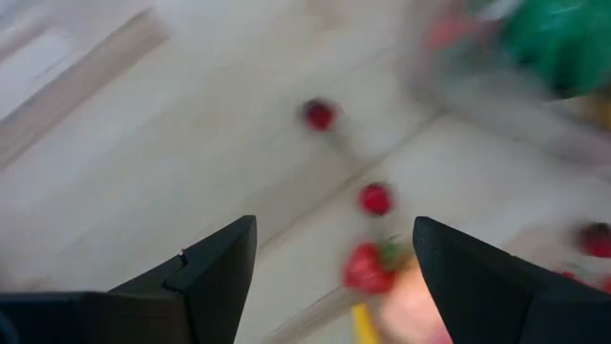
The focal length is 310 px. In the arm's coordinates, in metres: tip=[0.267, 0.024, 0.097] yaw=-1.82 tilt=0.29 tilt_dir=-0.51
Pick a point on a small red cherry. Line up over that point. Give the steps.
Small red cherry: at (374, 196)
Where the gripper would land: (312, 193)
Offset right in the picture ≈ 0.037 m
Offset up in the picture ≈ 0.000 m
Picture right, in the arm's axes = (cos(yaw), sin(yaw)) = (cos(-1.82), sin(-1.82)) = (-0.247, -0.969)
Picture up, in the arm's axes = (-sin(yaw), cos(yaw)) = (0.969, -0.247)
Move = offset right × picture right + offset up × picture up = 0.037 × (-0.247, -0.969) + 0.000 × (0.969, -0.247) = (-0.009, -0.036) m
New position = tip + move = (0.267, 0.024) + (-0.009, -0.036) = (0.258, -0.012) m
Length of the move = √((-0.009)² + (-0.036)²) = 0.037 m
Lined up before moving (within 0.02 m)? 0.037 ≥ 0.02, so no
